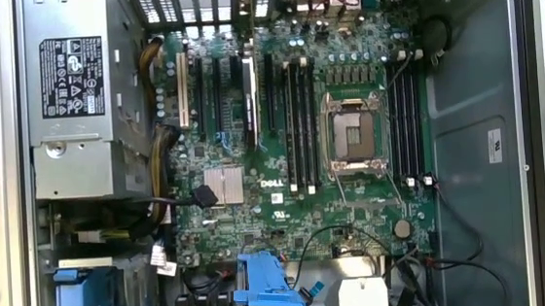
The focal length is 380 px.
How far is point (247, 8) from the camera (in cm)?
39.9
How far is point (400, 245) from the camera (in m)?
0.45
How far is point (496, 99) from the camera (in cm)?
33.6
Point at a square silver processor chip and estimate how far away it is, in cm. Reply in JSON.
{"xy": [226, 181], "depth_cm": 44.7}
